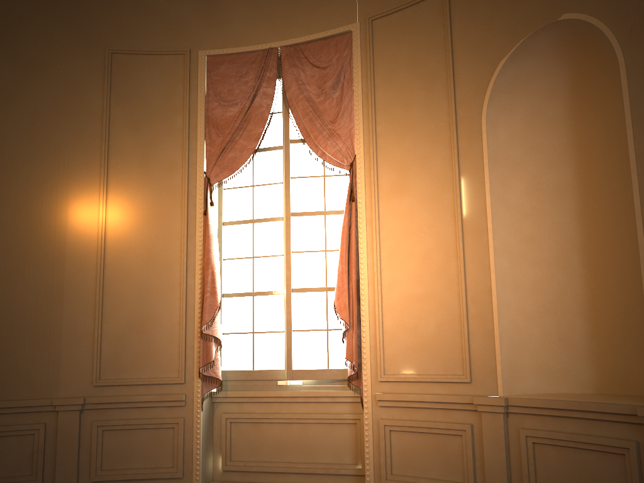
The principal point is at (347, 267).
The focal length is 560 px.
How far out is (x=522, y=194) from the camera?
3.75m

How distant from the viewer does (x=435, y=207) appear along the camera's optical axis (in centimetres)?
390

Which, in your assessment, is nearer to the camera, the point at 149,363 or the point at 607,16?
the point at 607,16

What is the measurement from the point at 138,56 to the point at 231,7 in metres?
0.90

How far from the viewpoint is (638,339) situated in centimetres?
326

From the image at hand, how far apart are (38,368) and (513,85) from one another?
4.05m

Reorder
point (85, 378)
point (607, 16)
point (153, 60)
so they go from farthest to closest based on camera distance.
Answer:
point (153, 60) → point (85, 378) → point (607, 16)

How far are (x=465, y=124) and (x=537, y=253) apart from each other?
1.00 metres

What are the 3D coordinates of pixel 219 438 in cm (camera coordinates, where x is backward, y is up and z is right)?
(-457, -140, -105)

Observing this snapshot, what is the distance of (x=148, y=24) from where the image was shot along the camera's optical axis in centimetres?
482

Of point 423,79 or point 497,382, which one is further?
point 423,79

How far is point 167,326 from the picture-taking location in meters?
4.45

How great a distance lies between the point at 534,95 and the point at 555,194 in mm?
695

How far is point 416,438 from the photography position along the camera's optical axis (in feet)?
12.5

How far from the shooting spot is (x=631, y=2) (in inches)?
117

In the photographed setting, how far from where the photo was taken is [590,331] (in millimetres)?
3523

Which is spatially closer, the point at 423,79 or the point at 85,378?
the point at 423,79

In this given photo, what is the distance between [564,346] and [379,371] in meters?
1.25

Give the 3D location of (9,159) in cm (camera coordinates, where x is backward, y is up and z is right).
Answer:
(-440, 85, -267)

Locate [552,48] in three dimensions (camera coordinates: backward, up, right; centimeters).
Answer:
(-360, 141, 132)

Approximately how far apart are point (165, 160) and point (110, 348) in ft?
5.24

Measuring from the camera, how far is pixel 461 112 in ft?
12.6

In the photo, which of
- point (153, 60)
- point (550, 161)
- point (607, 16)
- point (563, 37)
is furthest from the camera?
point (153, 60)
